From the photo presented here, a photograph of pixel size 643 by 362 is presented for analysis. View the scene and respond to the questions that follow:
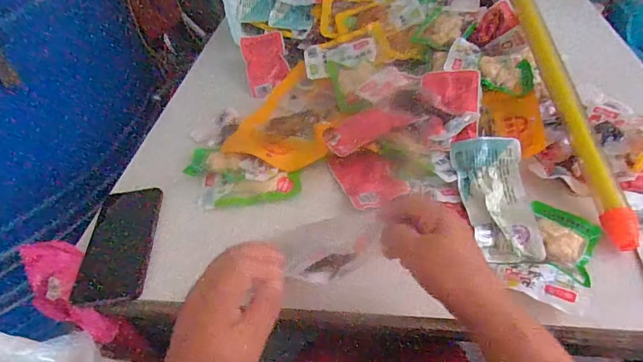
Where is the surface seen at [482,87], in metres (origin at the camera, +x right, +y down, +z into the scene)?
(0.226, -0.131, 0.566)

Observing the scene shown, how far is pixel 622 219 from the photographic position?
16.70 inches

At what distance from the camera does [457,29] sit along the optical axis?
0.623m

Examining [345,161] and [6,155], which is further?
[6,155]

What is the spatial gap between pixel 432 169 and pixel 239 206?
24.7 centimetres

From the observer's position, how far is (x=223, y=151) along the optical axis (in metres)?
0.554

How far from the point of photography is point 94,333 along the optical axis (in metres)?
0.469

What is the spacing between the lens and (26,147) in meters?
0.736

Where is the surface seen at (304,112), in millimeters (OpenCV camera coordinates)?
(-25, -100, 590)

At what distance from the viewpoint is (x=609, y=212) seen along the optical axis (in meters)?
0.432

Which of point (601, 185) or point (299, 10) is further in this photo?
point (299, 10)

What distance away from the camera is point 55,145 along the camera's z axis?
0.781 meters

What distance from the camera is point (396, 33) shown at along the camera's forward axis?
0.643 metres

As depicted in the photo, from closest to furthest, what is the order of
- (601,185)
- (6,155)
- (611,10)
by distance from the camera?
(601,185) → (6,155) → (611,10)

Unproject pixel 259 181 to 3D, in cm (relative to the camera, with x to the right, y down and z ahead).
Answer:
(-8.0, 0.0, 52.3)

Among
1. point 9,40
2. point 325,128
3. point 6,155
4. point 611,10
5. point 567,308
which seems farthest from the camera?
point 611,10

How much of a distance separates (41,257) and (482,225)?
0.509 metres

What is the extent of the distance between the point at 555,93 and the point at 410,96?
0.606 feet

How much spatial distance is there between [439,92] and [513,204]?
187 millimetres

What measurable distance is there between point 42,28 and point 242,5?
34.5cm

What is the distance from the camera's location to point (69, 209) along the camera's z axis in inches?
32.45

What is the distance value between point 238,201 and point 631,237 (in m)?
0.441
